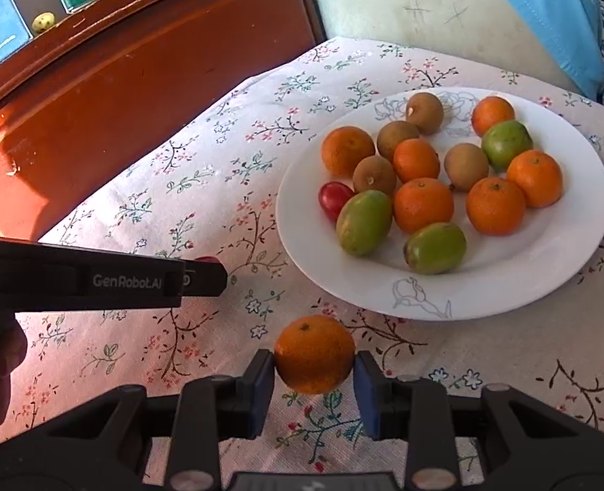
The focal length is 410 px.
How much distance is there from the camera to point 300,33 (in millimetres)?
450

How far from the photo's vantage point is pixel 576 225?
0.177 meters

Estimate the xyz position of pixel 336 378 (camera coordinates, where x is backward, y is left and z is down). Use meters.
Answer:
(-0.132, -0.011, 0.044)

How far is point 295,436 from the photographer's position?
0.166 meters

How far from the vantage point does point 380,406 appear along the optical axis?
0.092m

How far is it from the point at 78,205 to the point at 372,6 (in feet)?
1.233

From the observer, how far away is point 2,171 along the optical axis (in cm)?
32.2

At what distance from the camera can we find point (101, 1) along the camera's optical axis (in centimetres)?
29.3

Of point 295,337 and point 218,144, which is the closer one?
point 295,337

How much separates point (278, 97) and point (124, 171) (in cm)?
17.2

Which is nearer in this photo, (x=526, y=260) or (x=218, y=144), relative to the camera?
(x=526, y=260)

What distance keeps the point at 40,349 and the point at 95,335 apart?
0.059 metres

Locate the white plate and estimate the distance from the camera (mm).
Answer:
[520,264], 178 mm

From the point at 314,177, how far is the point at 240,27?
248 millimetres

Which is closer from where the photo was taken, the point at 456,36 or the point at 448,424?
the point at 448,424

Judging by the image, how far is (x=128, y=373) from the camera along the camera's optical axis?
217 mm

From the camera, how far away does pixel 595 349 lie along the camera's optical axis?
5.83 inches

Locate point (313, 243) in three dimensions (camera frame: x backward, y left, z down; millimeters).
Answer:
(-227, -7, -1)
